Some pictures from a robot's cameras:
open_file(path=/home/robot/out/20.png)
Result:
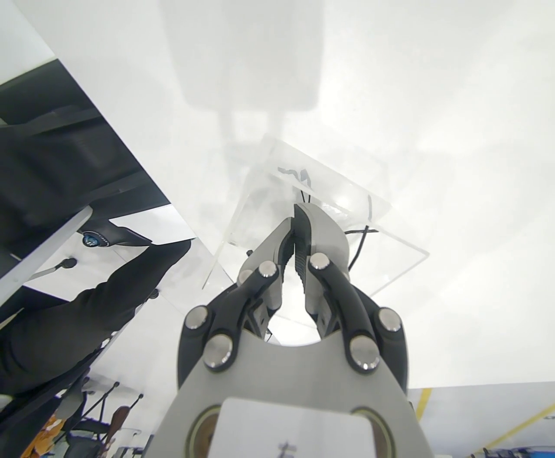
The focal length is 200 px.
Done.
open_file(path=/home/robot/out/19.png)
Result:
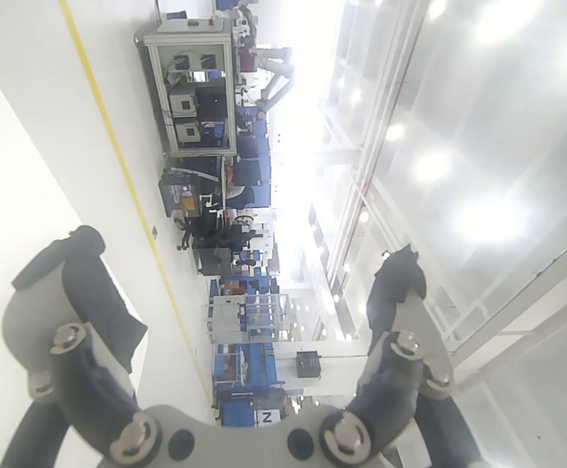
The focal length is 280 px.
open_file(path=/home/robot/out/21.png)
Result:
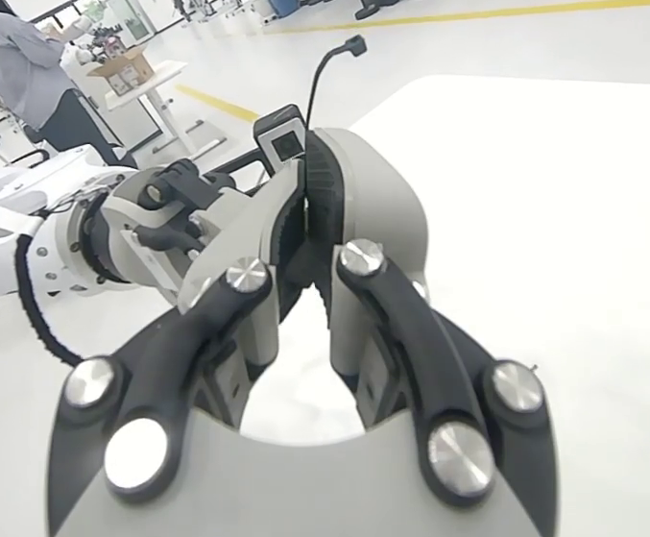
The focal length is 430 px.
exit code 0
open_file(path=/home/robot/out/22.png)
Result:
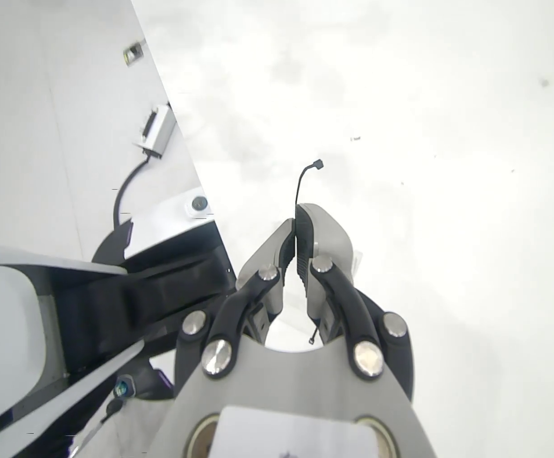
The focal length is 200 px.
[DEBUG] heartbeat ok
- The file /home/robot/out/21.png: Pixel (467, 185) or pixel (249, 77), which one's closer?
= pixel (467, 185)
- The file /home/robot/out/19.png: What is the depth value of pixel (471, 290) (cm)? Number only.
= 527.6
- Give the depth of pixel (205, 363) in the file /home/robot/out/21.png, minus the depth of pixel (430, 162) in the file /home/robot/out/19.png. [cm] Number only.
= -553.6
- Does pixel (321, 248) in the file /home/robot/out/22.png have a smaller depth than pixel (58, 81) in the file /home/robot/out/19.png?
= yes
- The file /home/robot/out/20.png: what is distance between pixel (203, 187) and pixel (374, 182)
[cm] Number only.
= 11.0
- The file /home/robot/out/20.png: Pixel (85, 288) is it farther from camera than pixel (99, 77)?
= yes
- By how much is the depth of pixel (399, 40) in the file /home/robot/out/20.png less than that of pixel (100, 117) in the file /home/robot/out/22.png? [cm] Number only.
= 119.8
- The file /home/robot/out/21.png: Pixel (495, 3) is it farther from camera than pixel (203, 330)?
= yes
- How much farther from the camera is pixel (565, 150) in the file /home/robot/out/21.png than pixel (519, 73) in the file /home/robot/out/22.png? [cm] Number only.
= 28.8
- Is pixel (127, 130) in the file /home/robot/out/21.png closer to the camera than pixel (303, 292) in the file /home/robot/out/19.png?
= yes
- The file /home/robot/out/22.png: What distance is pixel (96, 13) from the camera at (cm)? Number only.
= 137.4
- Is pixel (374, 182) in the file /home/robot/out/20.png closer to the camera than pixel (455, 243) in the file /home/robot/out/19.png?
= yes
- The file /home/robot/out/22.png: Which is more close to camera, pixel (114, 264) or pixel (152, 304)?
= pixel (152, 304)
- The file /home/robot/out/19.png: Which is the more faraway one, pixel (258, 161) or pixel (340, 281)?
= pixel (340, 281)
